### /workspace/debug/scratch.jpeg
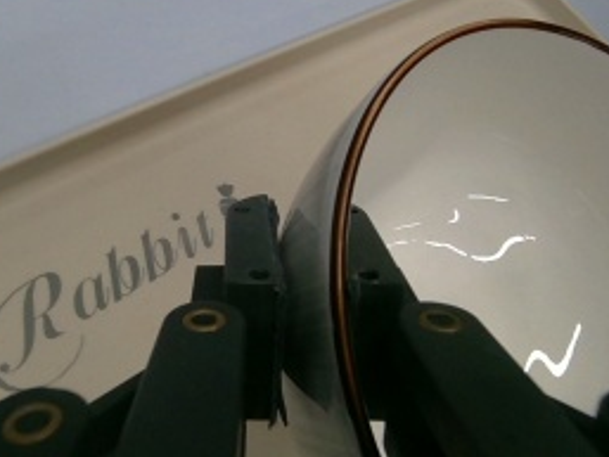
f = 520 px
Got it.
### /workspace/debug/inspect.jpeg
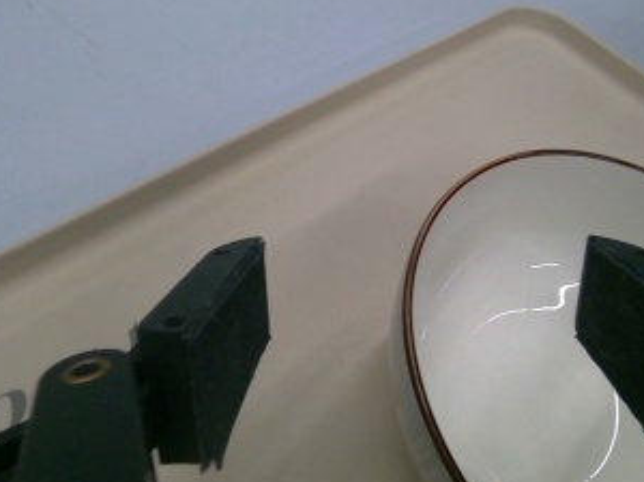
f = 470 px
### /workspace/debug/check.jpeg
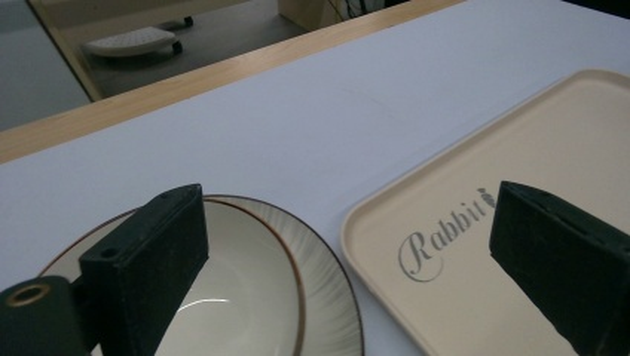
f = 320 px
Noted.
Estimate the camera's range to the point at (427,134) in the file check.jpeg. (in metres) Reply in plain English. Somewhere near 0.304 m.
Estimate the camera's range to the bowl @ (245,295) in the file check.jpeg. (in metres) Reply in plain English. Somewhere near 0.197 m.
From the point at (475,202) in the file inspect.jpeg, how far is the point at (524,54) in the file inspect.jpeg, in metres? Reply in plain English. I get 0.177 m.
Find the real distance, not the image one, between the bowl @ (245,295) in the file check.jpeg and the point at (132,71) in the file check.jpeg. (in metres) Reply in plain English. Around 1.641 m.
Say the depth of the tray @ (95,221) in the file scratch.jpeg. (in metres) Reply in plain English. Close to 0.172 m.
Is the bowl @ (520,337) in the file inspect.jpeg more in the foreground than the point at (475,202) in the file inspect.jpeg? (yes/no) no
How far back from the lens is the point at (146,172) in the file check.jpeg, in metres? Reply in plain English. Roughly 0.277 m from the viewpoint.
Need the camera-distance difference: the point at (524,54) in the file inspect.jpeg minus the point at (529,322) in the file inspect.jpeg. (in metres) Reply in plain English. My estimate is 0.089 m.
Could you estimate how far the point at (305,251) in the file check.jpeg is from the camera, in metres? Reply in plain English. The depth is 0.199 m.
